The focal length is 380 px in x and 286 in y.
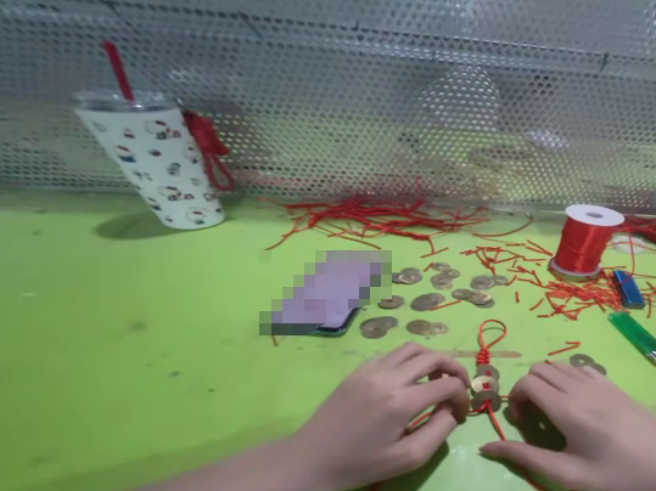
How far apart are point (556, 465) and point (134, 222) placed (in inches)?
24.14

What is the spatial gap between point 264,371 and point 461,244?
1.009 feet

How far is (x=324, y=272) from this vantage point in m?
0.471

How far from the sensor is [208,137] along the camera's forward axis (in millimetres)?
577

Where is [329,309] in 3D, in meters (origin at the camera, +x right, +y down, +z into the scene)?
(-0.001, 0.081, 0.393)

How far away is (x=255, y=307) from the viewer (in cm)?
44.0

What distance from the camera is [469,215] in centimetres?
59.1

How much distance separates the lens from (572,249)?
0.391 metres

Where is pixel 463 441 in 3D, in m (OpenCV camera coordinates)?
(0.083, 0.181, 0.235)

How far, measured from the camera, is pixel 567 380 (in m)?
0.213

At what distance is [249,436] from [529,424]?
0.645ft

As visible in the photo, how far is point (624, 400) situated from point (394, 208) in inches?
19.57

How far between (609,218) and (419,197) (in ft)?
1.022

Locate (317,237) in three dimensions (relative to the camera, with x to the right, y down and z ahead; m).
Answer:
(-0.012, -0.013, 0.565)

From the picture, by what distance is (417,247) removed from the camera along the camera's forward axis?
20.17 inches

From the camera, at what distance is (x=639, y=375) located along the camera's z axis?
0.805 ft

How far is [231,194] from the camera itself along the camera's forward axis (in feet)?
2.274

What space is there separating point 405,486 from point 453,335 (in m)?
0.167
